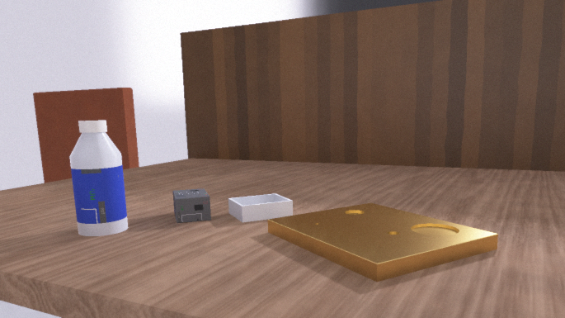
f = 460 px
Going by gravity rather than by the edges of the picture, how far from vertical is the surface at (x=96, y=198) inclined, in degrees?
about 0°
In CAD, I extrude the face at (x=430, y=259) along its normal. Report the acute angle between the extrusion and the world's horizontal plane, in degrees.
about 0°
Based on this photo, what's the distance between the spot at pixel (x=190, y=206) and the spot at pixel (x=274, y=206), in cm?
about 11 centimetres
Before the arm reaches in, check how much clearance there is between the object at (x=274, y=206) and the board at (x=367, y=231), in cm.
about 5 centimetres
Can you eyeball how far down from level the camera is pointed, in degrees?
about 6°
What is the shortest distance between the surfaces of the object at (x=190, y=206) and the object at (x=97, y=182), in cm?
about 6 centimetres
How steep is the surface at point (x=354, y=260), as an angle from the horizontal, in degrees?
about 89°
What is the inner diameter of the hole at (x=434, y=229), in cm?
about 5 centimetres
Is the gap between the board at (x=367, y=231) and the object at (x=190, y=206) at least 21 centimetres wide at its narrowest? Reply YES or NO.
NO
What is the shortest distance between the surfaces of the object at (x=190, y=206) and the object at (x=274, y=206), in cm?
about 3 centimetres
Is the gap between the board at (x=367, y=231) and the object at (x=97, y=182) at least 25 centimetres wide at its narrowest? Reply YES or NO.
NO
